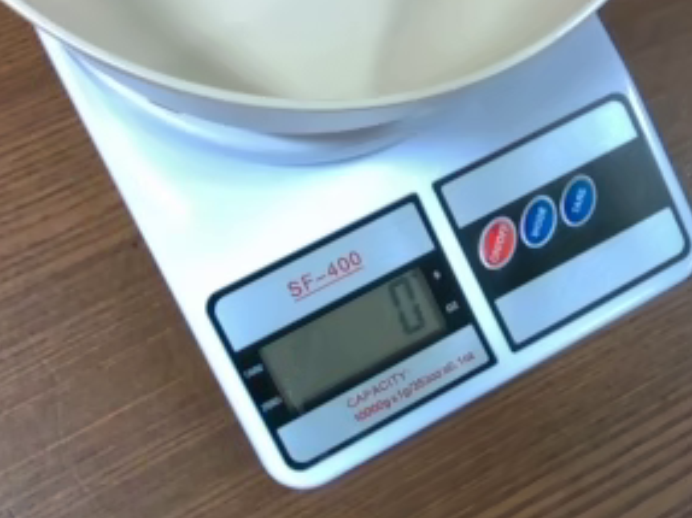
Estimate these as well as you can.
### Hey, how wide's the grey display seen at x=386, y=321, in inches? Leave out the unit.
0.8

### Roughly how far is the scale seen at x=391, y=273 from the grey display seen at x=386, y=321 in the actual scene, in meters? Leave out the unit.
0.014

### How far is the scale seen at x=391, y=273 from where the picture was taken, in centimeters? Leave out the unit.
22.5

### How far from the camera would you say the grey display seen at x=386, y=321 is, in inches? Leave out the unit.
8.9

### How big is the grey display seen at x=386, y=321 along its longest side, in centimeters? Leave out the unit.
5.1

